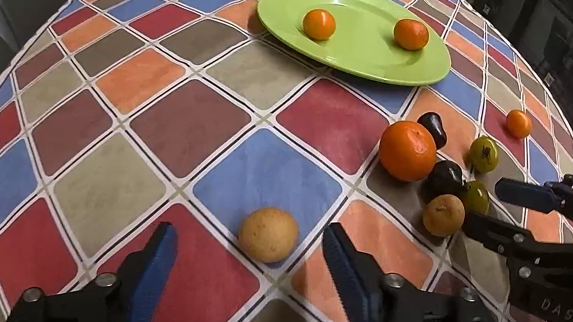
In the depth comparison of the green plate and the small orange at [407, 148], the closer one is the small orange.
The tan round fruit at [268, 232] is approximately 2.7 centimetres in width.
